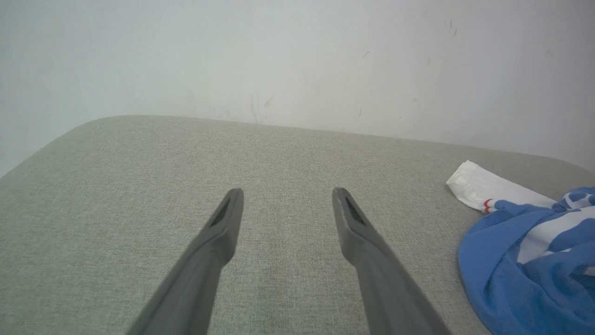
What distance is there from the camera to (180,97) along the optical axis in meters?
0.521

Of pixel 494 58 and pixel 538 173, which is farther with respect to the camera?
pixel 494 58

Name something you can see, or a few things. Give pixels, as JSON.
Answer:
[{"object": "garment", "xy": [525, 251]}]

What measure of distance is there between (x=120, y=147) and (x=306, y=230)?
26.6cm

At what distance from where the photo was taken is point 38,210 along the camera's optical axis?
201 millimetres

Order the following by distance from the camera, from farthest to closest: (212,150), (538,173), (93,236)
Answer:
(538,173)
(212,150)
(93,236)

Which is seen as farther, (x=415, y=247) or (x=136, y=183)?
(x=136, y=183)

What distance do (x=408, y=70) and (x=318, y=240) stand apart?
47.5 cm

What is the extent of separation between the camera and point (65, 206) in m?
0.205

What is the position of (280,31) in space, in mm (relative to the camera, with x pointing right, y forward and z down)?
(-29, 454, -263)

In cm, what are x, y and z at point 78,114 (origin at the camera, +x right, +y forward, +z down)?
(-51.5, 52.7, -11.7)

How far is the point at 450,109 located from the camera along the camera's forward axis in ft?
1.872

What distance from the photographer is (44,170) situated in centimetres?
25.0

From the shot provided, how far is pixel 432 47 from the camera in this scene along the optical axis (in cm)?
48.1

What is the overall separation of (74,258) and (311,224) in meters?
0.188

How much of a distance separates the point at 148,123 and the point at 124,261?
0.264 m

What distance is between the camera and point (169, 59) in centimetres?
47.3

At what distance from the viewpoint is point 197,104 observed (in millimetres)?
533
